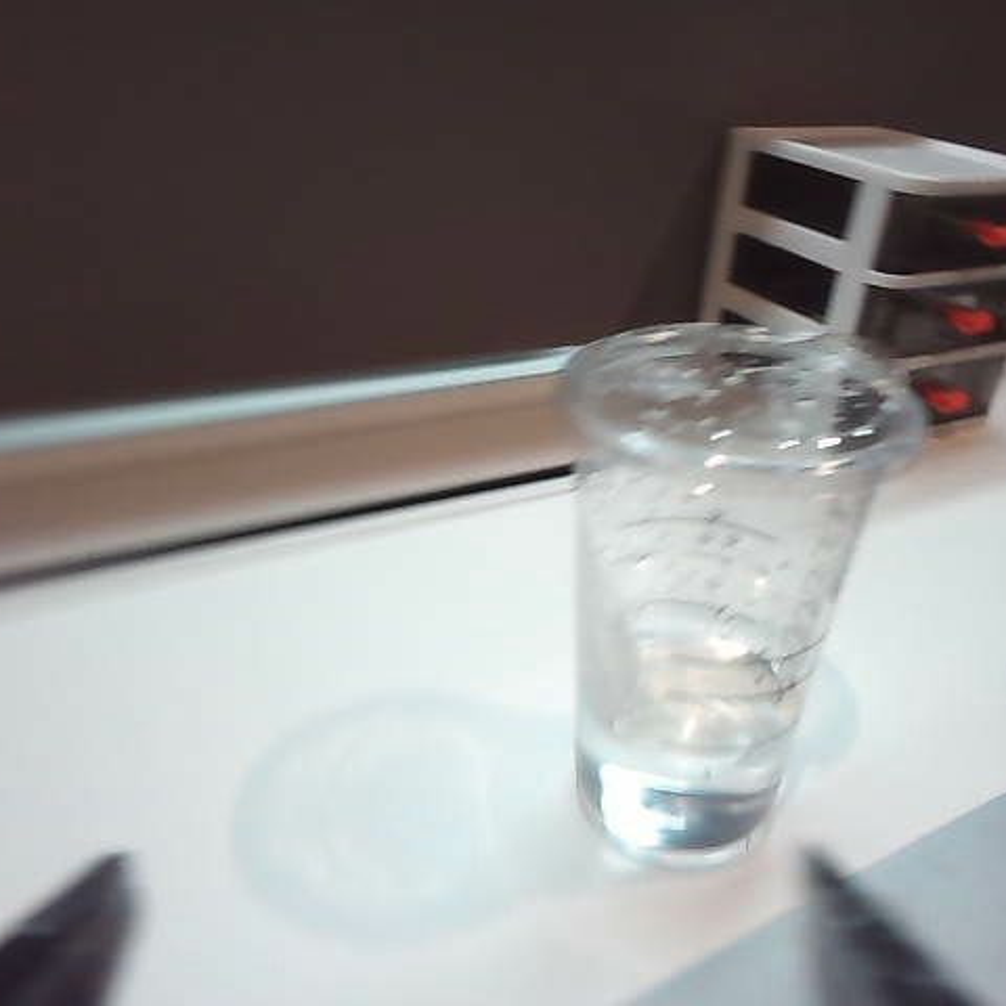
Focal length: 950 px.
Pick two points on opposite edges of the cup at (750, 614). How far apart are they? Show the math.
True span ≈ 15.3 cm
Edges: (742, 328), (757, 829)
Span in the image = √((757 − 742)² + (829 − 328)²) = 501 px
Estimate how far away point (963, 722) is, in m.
0.358
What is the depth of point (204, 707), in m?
0.342
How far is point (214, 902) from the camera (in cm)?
27.3
